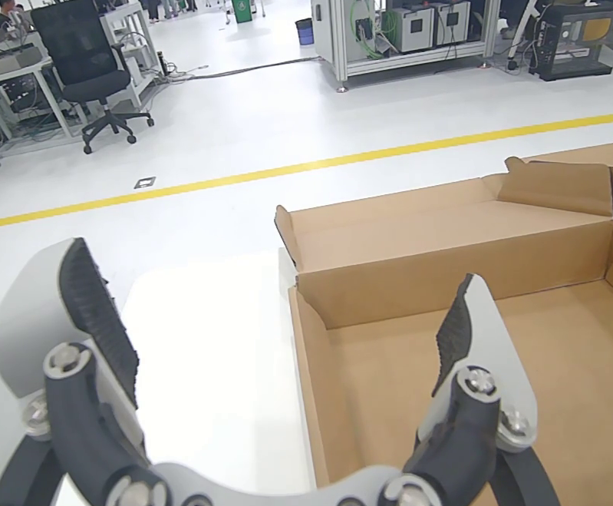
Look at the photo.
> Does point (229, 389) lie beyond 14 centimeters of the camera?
yes
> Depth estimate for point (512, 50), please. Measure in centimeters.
282 centimeters
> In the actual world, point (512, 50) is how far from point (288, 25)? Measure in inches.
121 inches
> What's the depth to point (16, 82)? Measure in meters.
3.16 meters
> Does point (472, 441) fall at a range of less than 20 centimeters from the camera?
yes
